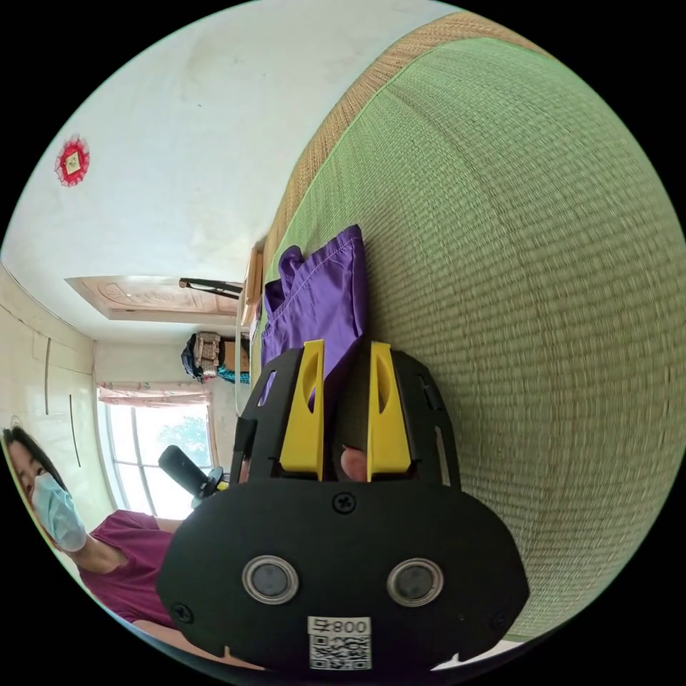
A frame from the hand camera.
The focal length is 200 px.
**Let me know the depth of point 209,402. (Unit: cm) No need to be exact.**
roughly 257cm

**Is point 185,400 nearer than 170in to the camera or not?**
yep

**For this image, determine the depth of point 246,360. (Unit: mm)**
roughly 2442mm

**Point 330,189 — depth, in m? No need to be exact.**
roughly 0.29m

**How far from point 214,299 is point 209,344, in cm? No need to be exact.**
roughly 78cm

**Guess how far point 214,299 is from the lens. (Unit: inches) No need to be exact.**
roughly 62in

